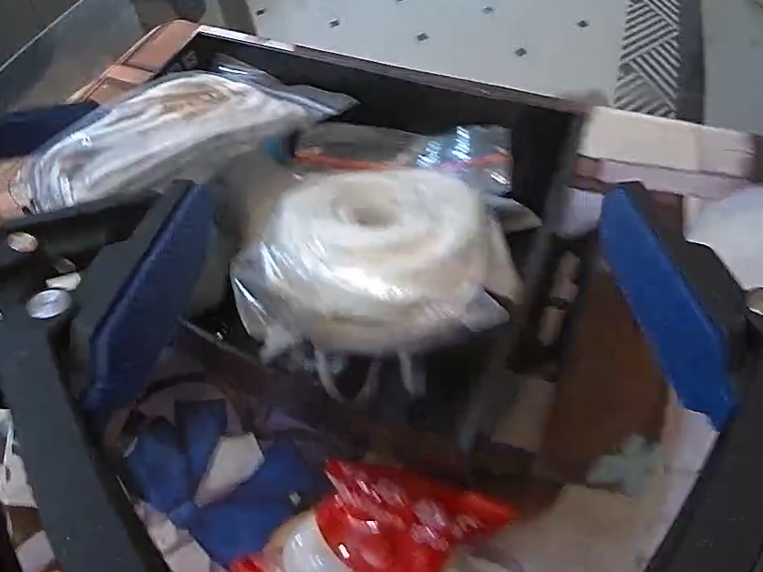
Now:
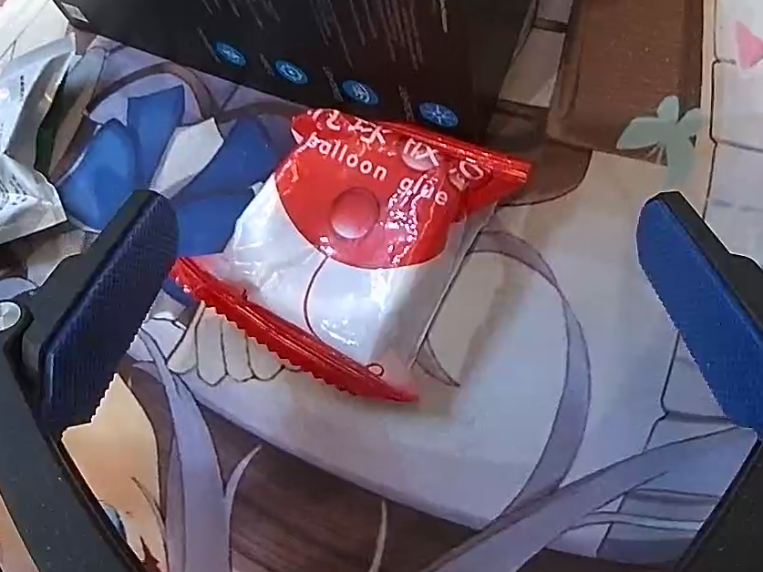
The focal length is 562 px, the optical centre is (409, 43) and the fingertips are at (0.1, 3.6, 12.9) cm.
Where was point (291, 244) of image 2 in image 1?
[331, 571]
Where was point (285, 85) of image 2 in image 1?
[316, 419]
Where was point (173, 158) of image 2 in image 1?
[219, 464]
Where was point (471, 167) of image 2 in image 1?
[468, 522]
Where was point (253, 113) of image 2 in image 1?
[289, 437]
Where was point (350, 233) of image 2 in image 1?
[374, 563]
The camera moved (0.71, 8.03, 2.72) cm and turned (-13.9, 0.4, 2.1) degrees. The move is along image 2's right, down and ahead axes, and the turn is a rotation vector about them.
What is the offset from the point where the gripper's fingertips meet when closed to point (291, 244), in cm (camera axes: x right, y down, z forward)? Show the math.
Match in image 1: (331, 571)
Lens distortion: too large to triangulate
Depth ≈ 11.7 cm
Right of the camera ≈ -2.6 cm
Down from the camera ≈ 4.5 cm
From the fingertips = (right, down, depth) − fingertips = (-2.6, 4.5, 11.7) − (0.1, 3.6, 12.9) = (-2.7, 0.9, -1.2) cm
Between the fingers? maybe
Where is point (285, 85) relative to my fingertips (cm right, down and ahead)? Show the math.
Match in image 1: (316, 419)
Lens distortion: too large to triangulate
Depth ≈ 15.8 cm
Right of the camera = (x − centre x) × depth / focal length = (285 − 409) × 15.8 / 562 = -3.5 cm
Down from the camera = (y − centre y) × depth / focal length = (85 − 43) × 15.8 / 562 = 1.2 cm
From the fingertips = (right, down, depth) − fingertips = (-3.5, 1.2, 15.8) − (0.1, 3.6, 12.9) = (-3.6, -2.4, 2.9) cm
Between the fingers? no
